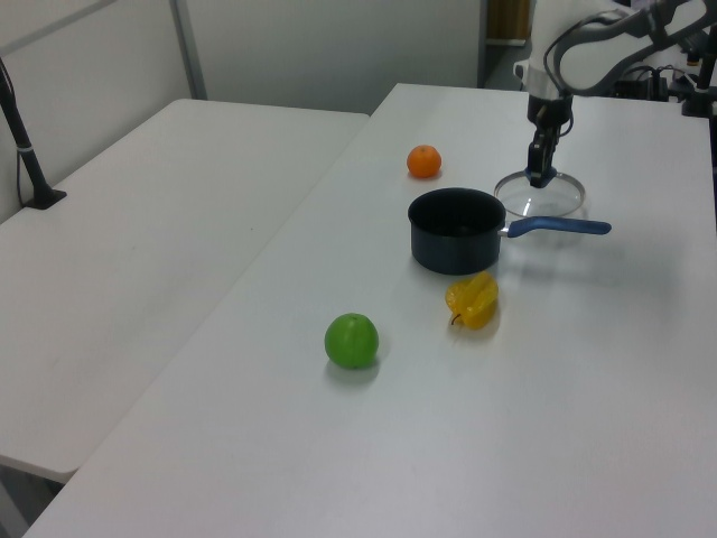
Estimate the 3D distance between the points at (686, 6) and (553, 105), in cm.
29.1
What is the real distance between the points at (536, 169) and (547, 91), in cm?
14.5
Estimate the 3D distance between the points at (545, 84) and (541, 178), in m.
0.19
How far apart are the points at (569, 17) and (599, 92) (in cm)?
14.0
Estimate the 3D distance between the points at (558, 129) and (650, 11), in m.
0.33
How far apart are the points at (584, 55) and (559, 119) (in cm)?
20.2
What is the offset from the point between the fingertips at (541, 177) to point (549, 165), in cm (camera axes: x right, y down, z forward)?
1.7, -2.5, 0.8
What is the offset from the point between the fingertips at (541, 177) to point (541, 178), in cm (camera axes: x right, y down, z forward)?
-1.0, 0.7, -3.8
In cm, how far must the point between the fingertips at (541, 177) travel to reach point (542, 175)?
4.5
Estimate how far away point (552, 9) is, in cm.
106.7
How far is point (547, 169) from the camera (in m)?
1.32
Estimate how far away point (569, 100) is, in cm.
117.7
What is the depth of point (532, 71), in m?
1.15
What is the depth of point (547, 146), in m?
1.23
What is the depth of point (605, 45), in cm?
97.3
